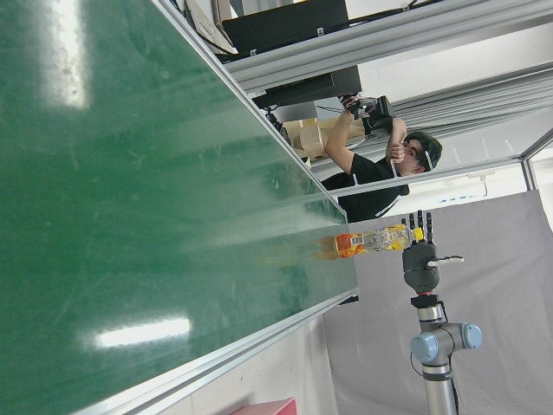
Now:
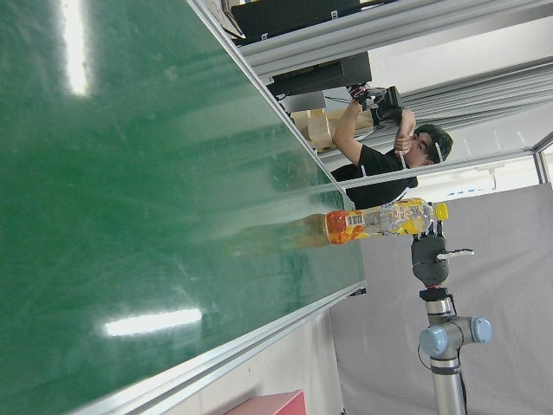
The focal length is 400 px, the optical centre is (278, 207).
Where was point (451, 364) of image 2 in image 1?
[442, 370]
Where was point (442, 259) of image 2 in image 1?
[433, 266]
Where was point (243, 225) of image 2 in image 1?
[234, 234]
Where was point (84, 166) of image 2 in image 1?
[78, 179]
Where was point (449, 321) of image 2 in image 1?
[440, 328]
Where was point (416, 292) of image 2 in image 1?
[408, 299]
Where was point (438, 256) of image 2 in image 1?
[428, 263]
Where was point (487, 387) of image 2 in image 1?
[480, 393]
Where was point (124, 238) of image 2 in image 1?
[117, 248]
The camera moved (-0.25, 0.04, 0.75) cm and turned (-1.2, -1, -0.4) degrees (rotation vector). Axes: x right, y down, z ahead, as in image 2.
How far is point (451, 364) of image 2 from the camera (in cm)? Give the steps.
Same point in image 1: (442, 370)
Lens distortion: small
With the camera's turn undone = (442, 370) rotated by (1.2, 1, 0.4) degrees = (448, 363)
Disparity in x = 448 - 451 = -3 px, too small to triangulate
Depth ~ 111.5 cm
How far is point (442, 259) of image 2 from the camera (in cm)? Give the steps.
Same point in image 1: (433, 266)
Lens distortion: small
With the camera's turn undone = (433, 266) rotated by (1.2, 1, 0.4) degrees = (440, 259)
Disparity in x = 440 - 442 = -2 px, too small to triangulate
Depth ~ 126.3 cm
